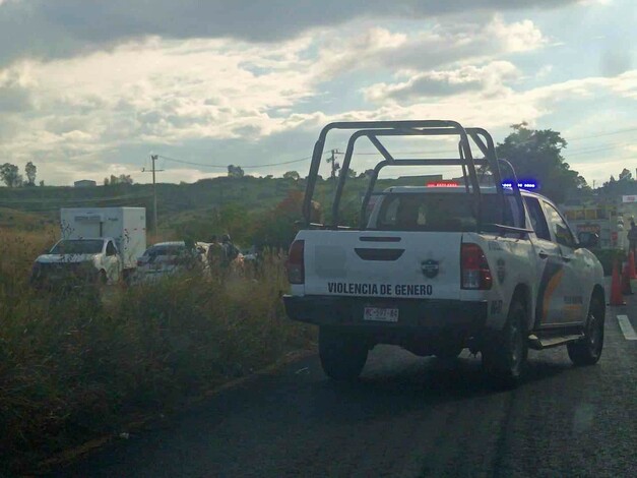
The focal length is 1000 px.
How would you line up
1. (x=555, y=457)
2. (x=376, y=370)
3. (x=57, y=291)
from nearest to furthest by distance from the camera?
(x=555, y=457) → (x=57, y=291) → (x=376, y=370)

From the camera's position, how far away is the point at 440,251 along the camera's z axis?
9.30 m

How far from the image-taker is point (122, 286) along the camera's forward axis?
35.6ft

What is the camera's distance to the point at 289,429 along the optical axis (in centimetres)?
806

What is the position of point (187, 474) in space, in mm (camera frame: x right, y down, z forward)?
(-863, 1549, 6617)

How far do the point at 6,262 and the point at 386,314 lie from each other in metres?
3.62

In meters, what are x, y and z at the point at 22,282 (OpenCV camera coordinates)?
(-2.69, 0.39, 9.15)

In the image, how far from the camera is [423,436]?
7703 millimetres

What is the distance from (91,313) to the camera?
29.7 feet

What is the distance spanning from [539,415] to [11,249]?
215 inches

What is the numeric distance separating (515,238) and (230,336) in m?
3.39

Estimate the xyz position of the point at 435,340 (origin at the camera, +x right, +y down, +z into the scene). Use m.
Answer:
(1.14, 0.98, 9.79)

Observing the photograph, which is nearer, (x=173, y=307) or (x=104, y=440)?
(x=104, y=440)

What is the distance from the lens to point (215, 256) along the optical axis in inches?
532

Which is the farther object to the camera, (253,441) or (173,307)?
(173,307)

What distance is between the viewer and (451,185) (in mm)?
11742

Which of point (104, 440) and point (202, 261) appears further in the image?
point (202, 261)

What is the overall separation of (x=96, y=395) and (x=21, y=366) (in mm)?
862

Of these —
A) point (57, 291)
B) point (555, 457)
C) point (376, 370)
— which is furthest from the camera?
point (376, 370)

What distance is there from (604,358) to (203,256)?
530 cm

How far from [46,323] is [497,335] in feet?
14.1

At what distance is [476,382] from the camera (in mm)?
10594

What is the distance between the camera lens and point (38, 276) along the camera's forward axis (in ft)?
30.9
